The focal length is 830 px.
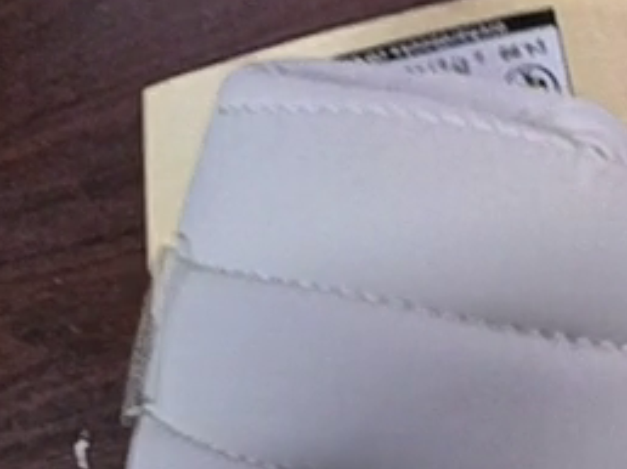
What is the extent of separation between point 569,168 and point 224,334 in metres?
0.050

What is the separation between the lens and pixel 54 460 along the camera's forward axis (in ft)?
0.589

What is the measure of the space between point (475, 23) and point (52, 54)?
11.0 cm

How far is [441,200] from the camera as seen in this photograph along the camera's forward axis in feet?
0.339

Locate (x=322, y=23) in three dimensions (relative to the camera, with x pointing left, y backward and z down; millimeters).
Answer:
(-2, -176, -46)

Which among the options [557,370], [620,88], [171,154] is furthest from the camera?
[171,154]

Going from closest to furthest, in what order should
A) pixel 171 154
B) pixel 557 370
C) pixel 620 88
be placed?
pixel 557 370 → pixel 620 88 → pixel 171 154

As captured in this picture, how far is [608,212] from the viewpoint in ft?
0.331

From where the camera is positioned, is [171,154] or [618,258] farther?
[171,154]

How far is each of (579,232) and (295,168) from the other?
3.8 cm

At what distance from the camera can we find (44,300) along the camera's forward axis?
189mm

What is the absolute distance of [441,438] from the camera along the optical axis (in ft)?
0.327

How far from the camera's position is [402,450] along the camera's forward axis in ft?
0.329

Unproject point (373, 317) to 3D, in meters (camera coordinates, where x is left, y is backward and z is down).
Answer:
(-0.008, -0.104, 0.010)

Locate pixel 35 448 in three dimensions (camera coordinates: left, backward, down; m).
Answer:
(0.066, -0.182, 0.050)

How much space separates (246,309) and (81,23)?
0.408ft

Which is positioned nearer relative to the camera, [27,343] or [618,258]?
[618,258]

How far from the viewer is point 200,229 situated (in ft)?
0.384

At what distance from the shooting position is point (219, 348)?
11.0 centimetres

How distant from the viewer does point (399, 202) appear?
0.344 ft

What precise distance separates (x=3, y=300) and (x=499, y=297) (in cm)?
13.7

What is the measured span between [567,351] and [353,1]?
101mm

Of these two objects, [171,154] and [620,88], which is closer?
[620,88]
